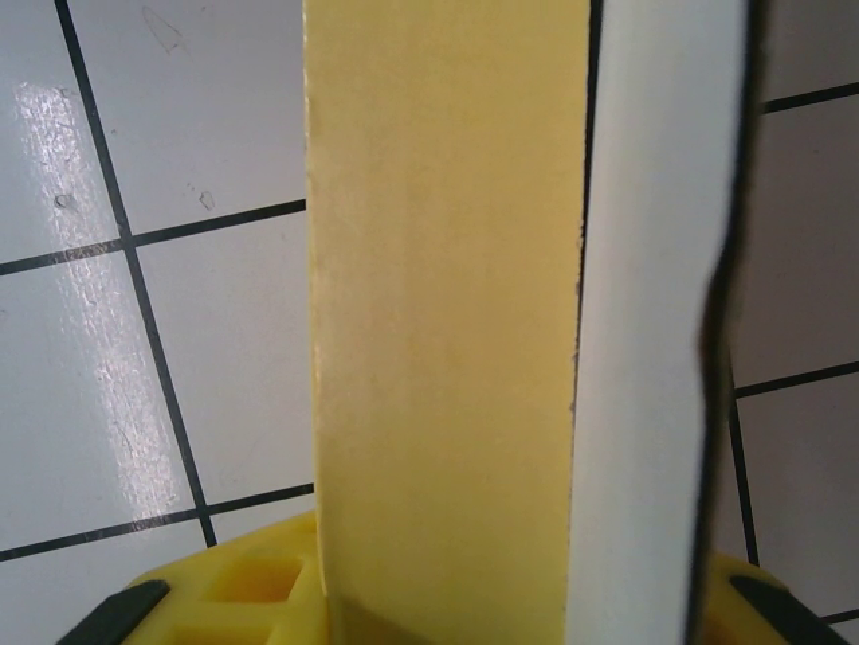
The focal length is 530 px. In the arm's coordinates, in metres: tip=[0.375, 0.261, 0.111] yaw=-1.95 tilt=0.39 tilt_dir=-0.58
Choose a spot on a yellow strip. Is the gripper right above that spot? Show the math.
Yellow strip: at (446, 104)
Going straight down, the gripper lands at: (440, 523)
Offset right in the image ≈ -0.001 m
Offset up in the image ≈ 0.060 m
Image right, in the arm's axes = (cos(yaw), sin(yaw)) = (cos(-1.95), sin(-1.95)) = (-0.370, -0.929)
Image up, in the arm's axes = (-sin(yaw), cos(yaw)) = (0.929, -0.370)
Move = offset right · image right + offset up · image up = -0.001 · (-0.370, -0.929) + 0.060 · (0.929, -0.370) = (0.056, -0.021) m
Goal = tip + move = (0.375, 0.261) + (0.056, -0.021) = (0.431, 0.240) m
Length of the move = √(0.056² + (-0.021)²) = 0.060 m
Lined up (within 0.02 m)? 0.060 ≥ 0.02, so no
